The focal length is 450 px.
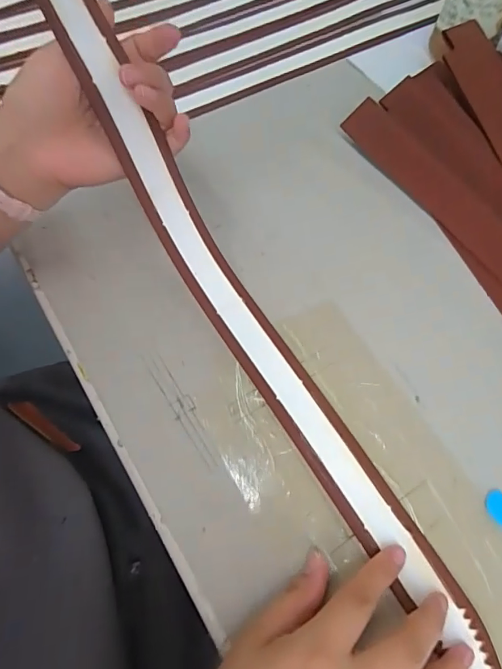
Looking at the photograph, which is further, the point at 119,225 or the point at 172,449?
the point at 119,225

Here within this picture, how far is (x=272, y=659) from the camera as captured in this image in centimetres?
23.1

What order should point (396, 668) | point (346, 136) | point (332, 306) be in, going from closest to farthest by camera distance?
1. point (396, 668)
2. point (332, 306)
3. point (346, 136)

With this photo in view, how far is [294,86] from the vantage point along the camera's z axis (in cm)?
44.5

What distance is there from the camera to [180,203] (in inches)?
13.57

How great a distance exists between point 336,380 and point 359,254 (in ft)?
0.357

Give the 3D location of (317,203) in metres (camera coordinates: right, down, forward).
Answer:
(0.058, -0.112, 0.377)

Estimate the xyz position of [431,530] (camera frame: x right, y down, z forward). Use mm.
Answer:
(115, 124, 283)

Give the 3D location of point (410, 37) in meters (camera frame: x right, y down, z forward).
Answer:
(0.177, -0.328, 0.471)

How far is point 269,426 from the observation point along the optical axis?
1.033 feet

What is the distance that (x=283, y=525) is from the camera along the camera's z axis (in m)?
0.291

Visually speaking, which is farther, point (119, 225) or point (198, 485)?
point (119, 225)

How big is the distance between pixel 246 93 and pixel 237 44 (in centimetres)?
7.6

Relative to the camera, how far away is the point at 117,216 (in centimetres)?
37.4

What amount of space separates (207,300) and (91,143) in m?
0.132

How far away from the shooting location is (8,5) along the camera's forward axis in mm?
480

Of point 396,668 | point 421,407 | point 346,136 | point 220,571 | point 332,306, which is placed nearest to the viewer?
point 396,668

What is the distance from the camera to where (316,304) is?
0.353 m

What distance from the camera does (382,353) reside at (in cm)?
33.0

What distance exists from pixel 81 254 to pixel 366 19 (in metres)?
0.400

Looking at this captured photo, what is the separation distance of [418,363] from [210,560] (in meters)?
0.192

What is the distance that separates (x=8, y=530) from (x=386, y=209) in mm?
338

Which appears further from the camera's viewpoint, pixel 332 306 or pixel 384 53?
pixel 384 53
